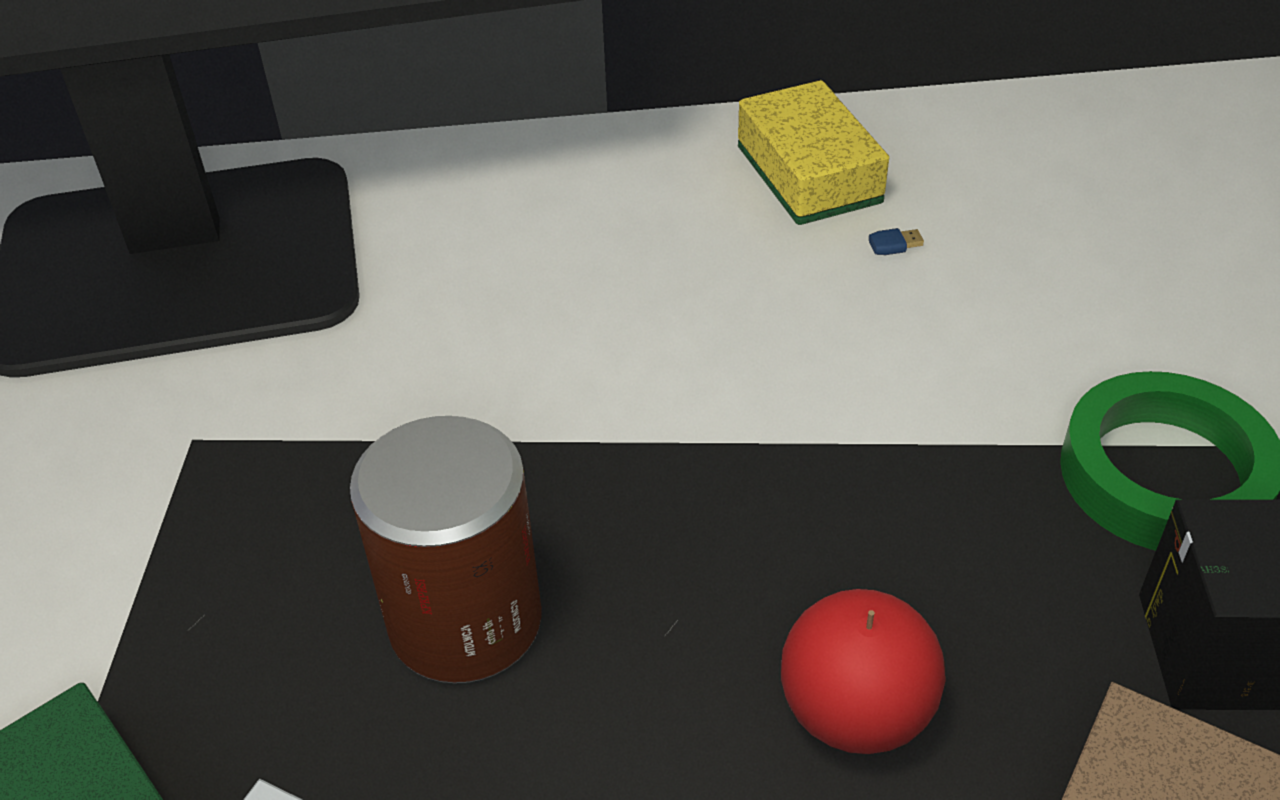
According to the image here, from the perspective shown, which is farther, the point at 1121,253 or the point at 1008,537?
the point at 1121,253

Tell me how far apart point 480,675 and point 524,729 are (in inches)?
1.29

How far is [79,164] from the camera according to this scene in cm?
94.1

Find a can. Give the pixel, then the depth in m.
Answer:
[449, 546], 0.562 m

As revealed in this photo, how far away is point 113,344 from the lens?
795mm

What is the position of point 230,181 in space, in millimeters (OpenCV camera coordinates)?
(-271, -145, 905)

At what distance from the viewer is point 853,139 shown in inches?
34.35

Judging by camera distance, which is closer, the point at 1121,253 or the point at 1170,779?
the point at 1170,779

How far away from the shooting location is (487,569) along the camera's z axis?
0.583m

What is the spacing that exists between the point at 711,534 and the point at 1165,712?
233 millimetres

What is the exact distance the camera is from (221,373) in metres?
0.790

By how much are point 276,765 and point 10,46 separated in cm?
41.4

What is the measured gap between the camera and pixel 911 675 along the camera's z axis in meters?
0.567

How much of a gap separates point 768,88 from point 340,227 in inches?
66.54

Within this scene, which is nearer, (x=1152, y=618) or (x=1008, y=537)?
(x=1152, y=618)

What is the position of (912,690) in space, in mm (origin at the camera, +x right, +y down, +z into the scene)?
(113, 120, 566)

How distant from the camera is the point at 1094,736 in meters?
0.550

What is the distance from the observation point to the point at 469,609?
0.595 m

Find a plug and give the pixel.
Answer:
[894, 241]
